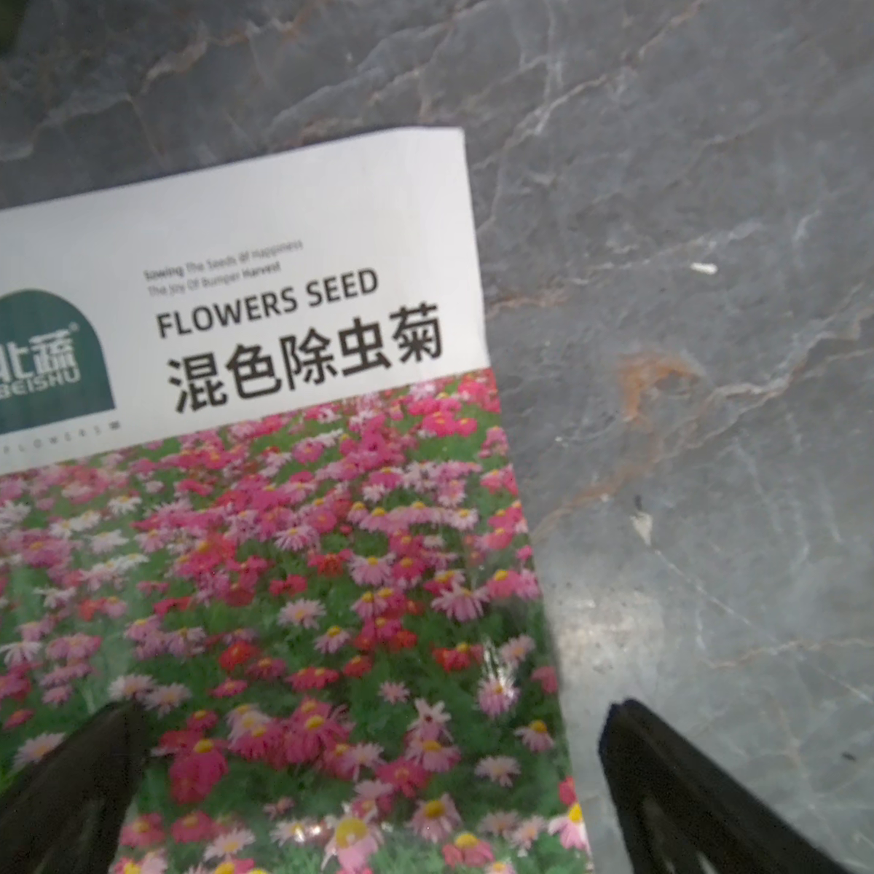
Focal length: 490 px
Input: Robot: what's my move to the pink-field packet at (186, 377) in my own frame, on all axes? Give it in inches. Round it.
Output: left: 1 inch, up: 2 inches and forward: 1 inch
